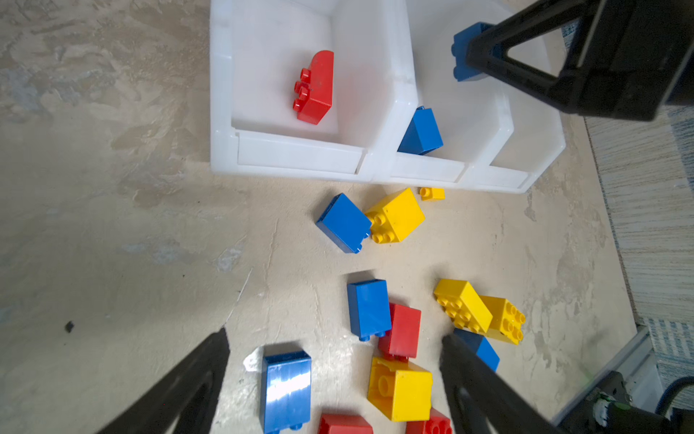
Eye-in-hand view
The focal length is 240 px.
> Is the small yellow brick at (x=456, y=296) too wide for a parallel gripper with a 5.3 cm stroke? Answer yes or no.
No.
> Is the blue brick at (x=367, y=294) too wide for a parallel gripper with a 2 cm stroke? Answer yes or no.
Yes.
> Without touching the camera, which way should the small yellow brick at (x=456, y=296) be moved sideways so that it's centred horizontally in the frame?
left
